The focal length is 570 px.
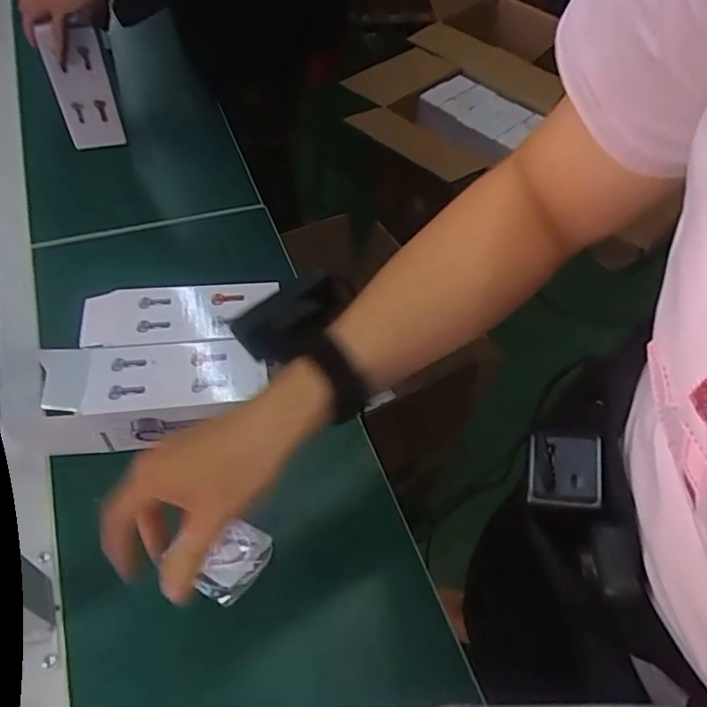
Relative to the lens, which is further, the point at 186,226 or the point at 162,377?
the point at 186,226

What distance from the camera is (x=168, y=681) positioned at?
0.456m

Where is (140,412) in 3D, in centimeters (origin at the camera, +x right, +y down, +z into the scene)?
(-18.6, 5.2, 49.6)

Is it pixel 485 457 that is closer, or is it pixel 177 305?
pixel 177 305

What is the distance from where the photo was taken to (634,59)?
0.240 meters

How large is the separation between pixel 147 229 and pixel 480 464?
2.289 ft

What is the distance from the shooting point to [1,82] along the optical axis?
3.699 ft

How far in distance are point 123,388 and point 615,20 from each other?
440 millimetres

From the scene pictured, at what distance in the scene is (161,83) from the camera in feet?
3.549

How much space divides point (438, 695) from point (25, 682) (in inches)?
12.75

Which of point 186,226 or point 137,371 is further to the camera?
point 186,226

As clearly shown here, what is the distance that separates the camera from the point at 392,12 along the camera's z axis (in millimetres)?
2219

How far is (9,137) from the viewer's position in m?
1.108

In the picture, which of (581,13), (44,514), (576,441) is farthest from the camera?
(44,514)

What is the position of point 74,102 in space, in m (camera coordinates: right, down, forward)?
(-0.348, -0.312, 0.708)

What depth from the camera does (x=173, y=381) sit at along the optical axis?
50.7cm

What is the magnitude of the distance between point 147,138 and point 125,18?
0.675 ft

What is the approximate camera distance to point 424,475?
3.387ft

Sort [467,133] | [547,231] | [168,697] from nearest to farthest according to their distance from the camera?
[547,231]
[168,697]
[467,133]

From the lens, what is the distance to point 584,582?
13.55 inches

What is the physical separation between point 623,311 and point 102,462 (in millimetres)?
507

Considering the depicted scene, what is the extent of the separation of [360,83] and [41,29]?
1.104m

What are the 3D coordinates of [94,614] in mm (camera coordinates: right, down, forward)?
(-213, 214, 466)
